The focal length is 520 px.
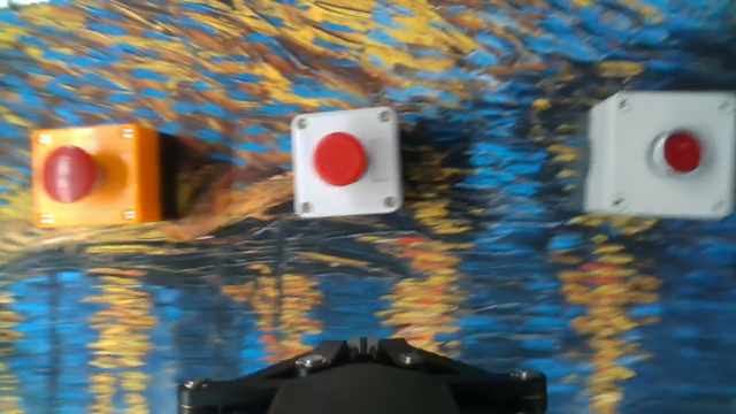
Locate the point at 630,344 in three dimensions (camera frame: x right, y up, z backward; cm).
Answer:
(19.8, -10.9, -39.9)

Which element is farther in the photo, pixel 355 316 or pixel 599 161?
pixel 355 316

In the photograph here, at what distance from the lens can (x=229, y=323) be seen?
16.84 inches

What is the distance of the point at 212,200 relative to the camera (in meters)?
0.43

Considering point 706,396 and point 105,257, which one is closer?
point 706,396

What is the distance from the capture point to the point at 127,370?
1.427 feet

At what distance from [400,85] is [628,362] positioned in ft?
0.91

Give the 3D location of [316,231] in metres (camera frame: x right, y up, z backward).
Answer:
(-0.045, -0.024, -0.422)

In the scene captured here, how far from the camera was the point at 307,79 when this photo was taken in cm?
42.5

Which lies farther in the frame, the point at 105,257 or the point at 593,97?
the point at 105,257

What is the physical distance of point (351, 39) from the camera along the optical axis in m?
0.42

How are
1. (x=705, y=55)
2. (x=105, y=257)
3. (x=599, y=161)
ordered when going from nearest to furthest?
(x=599, y=161) < (x=705, y=55) < (x=105, y=257)

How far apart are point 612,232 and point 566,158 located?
6.7cm

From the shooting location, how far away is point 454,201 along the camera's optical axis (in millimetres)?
412

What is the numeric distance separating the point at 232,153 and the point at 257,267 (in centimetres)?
9.6

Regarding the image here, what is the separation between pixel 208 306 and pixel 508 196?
10.21 inches

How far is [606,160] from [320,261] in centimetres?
22.4

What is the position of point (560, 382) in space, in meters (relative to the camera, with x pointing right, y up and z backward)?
(0.146, -0.139, -0.403)

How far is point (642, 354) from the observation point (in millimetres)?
398

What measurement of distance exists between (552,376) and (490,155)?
178 mm

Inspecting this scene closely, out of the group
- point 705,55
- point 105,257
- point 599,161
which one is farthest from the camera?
point 105,257

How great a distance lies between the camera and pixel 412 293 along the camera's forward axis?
16.31 inches

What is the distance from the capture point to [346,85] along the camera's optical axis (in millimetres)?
421
